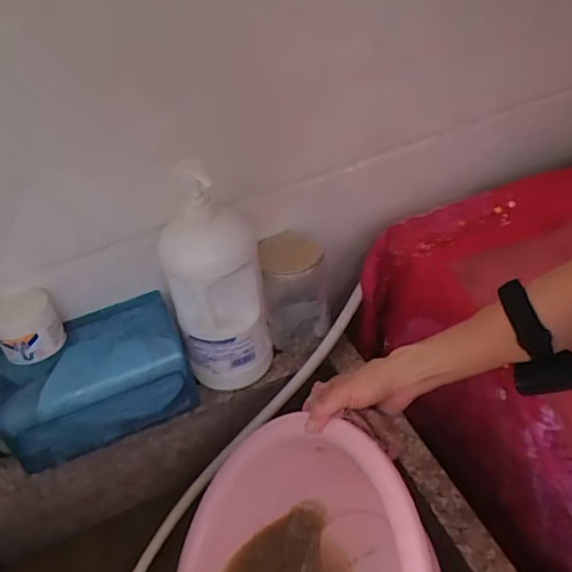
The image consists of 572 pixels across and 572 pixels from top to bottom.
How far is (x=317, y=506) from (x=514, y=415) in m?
0.250

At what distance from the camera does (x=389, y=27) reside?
525mm

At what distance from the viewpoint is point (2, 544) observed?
0.737 metres

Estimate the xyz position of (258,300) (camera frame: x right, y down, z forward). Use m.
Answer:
(-0.034, 0.018, 0.682)

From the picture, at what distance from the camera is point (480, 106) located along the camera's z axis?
0.761m

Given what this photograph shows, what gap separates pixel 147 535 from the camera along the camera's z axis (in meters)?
0.775

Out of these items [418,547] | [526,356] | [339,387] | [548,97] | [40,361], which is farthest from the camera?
[548,97]

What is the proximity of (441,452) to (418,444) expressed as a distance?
0.430ft

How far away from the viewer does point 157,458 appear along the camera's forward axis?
0.756 metres

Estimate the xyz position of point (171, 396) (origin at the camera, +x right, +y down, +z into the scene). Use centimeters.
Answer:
(-13.8, 13.3, 66.3)

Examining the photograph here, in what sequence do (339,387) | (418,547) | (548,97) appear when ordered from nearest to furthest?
(418,547)
(339,387)
(548,97)

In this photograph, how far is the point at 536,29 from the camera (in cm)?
61.2

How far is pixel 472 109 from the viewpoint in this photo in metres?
0.763

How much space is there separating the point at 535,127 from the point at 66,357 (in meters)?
0.755

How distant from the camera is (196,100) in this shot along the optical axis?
69.9 centimetres

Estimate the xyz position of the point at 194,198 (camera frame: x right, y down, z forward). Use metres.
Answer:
(-0.100, -0.095, 0.598)

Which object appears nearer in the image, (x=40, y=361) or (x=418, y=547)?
(x=418, y=547)

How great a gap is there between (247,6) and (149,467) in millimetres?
593

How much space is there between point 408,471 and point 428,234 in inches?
12.19

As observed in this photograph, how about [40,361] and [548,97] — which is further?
[548,97]

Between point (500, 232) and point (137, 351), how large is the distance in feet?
1.595

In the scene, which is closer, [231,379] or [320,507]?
[320,507]

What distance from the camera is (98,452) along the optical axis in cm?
68.1
